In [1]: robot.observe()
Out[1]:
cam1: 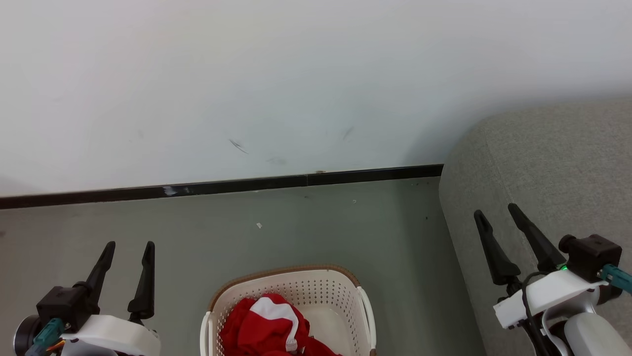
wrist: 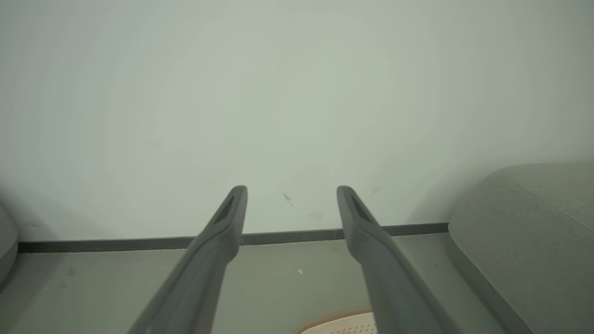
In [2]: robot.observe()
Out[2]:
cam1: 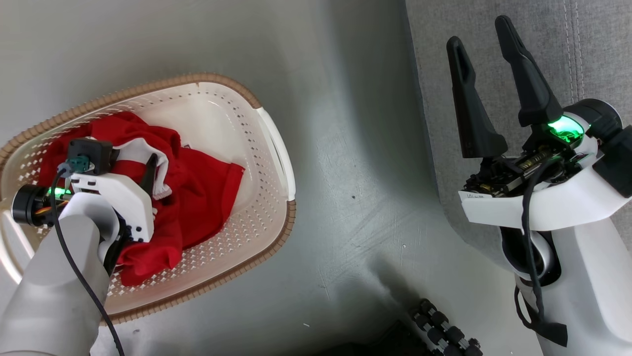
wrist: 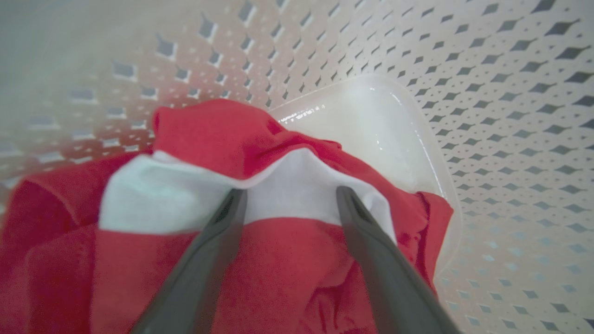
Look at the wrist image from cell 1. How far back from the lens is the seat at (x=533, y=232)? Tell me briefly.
Around 17 inches.
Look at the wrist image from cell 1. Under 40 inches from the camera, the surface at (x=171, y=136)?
Yes.
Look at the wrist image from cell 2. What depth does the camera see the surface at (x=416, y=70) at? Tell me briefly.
The surface at (x=416, y=70) sits about 6 inches away.
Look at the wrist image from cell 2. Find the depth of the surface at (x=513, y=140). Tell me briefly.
It's 5 inches away.
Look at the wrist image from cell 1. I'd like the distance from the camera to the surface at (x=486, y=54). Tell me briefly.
The camera is 19 inches from the surface at (x=486, y=54).
